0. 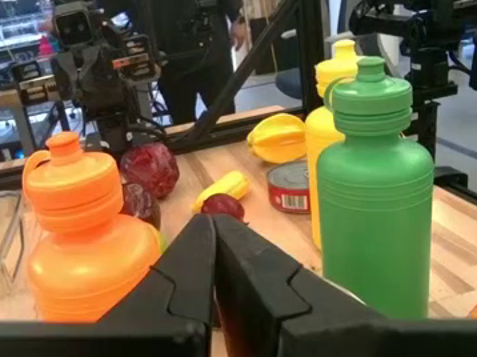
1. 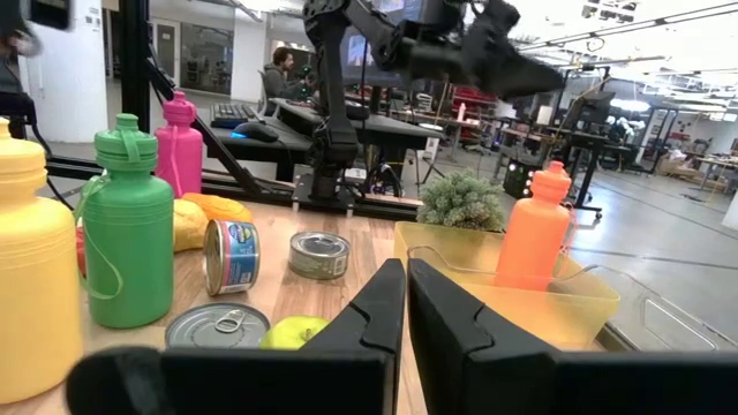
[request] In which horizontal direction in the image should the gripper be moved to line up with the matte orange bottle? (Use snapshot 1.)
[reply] Right.
